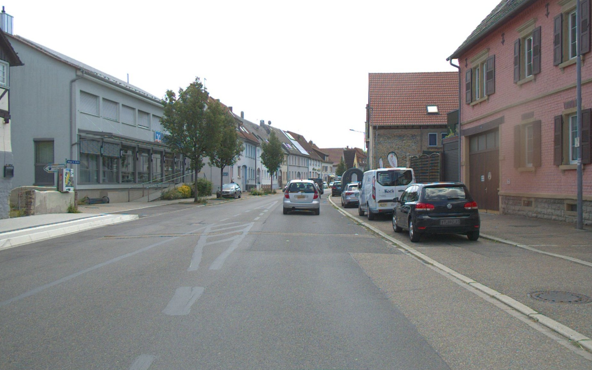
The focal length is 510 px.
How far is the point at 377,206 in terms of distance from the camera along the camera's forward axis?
66.2 feet

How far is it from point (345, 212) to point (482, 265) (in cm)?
1760

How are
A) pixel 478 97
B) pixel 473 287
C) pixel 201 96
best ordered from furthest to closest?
pixel 201 96 > pixel 478 97 > pixel 473 287

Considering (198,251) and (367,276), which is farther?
(198,251)

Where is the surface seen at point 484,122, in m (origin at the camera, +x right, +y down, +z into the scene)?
(8.38, -2.63, 22.75)

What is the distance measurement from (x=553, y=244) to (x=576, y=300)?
5662mm

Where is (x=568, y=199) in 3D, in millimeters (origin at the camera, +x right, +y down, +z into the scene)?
(8558, 438, 16077)

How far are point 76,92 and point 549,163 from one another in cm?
2722

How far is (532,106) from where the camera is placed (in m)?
18.4

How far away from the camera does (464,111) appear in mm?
25192

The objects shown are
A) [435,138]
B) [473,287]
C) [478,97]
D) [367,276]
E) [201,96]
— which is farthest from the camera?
[435,138]

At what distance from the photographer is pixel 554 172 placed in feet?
55.7

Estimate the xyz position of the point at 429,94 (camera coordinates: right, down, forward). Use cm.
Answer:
(1460, -946, 5614)

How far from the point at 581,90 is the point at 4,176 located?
20206mm

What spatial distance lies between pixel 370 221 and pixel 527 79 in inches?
307

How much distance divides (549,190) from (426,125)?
3691 centimetres

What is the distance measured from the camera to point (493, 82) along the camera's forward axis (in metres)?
21.7

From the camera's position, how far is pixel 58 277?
853cm

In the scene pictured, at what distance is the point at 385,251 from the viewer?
11.8 metres

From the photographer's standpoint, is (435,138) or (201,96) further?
(435,138)

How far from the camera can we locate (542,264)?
9.37 meters

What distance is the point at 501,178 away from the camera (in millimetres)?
21523

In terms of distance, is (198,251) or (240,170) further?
(240,170)
